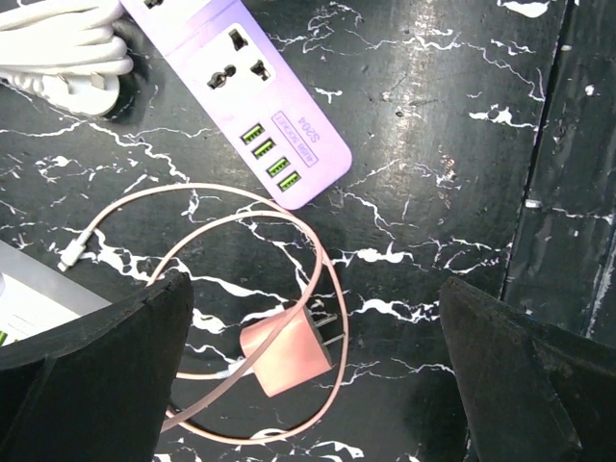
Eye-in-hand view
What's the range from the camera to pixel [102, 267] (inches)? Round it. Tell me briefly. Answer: The z-distance from the camera to pixel [102, 267] is 10 inches.
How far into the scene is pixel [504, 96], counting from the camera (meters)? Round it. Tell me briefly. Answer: The range from the camera to pixel [504, 96] is 0.25 meters.
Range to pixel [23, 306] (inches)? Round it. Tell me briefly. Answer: In this image, the depth of pixel [23, 306] is roughly 9 inches.
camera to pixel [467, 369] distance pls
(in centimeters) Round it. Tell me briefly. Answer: The distance between the lens and pixel [467, 369] is 12 centimeters.
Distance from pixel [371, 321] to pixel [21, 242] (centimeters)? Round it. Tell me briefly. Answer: The distance from pixel [21, 242] to pixel [371, 321] is 22 centimeters.
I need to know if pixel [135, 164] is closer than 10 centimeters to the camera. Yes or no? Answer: no
